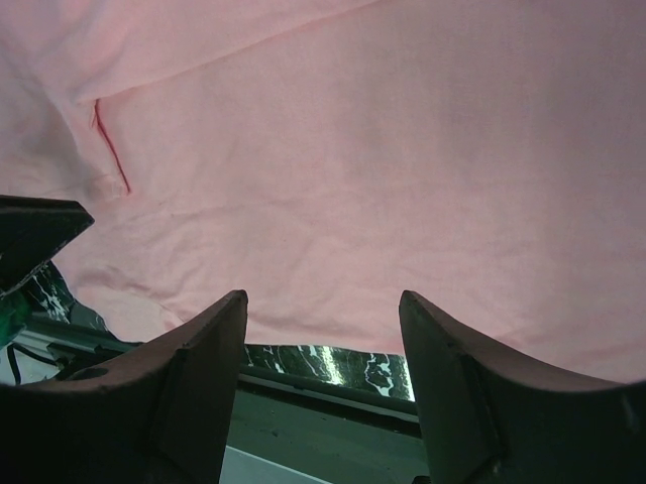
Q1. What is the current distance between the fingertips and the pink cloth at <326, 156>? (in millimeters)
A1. 114

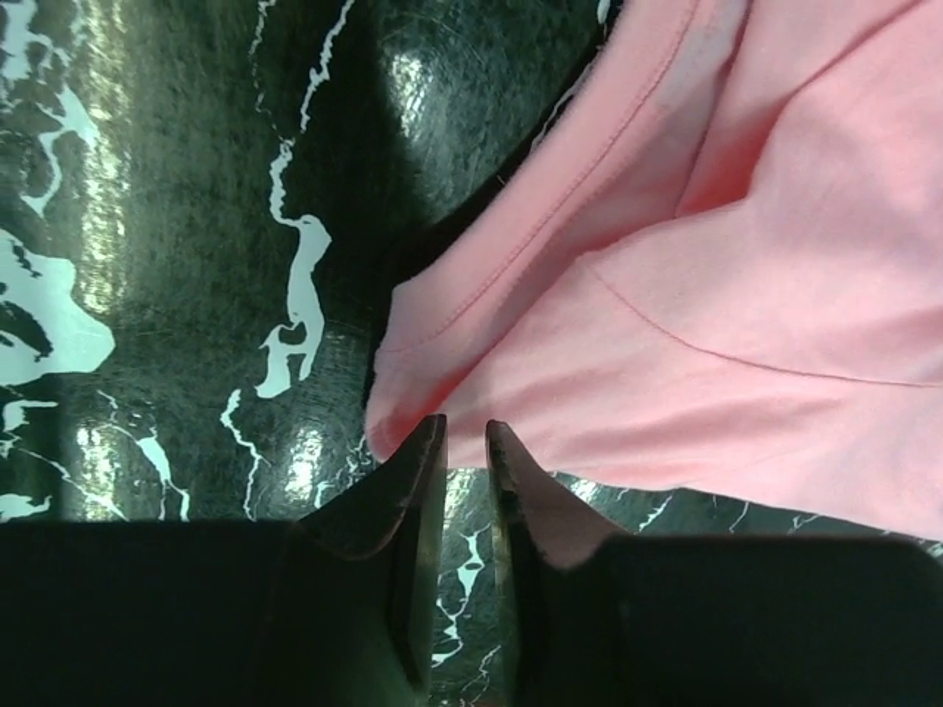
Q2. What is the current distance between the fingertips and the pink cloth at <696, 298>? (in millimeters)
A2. 69

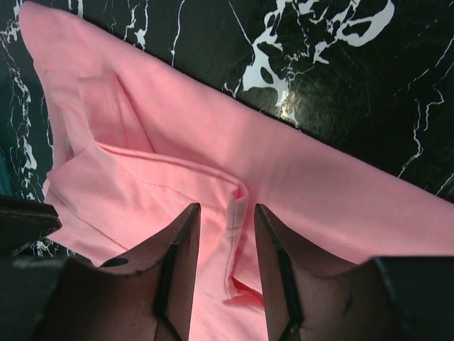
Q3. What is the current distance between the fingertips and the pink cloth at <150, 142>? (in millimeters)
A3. 81

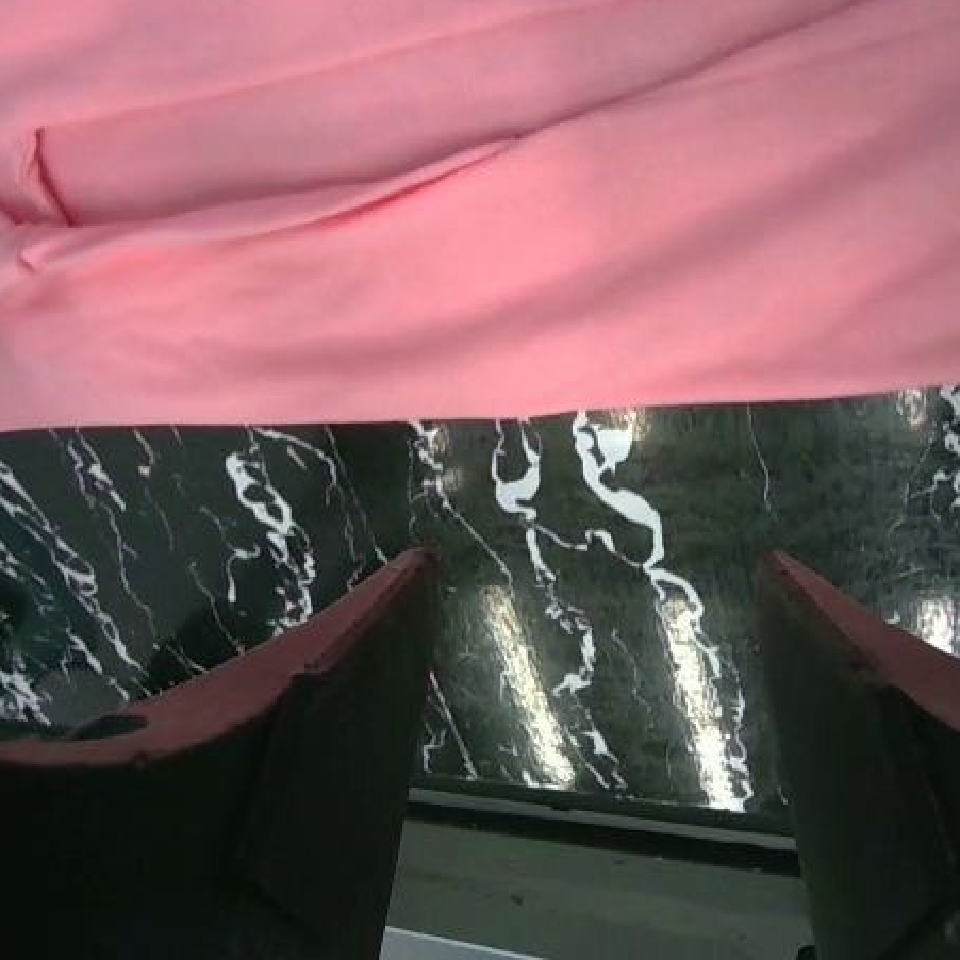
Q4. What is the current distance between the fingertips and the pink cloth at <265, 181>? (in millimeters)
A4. 203

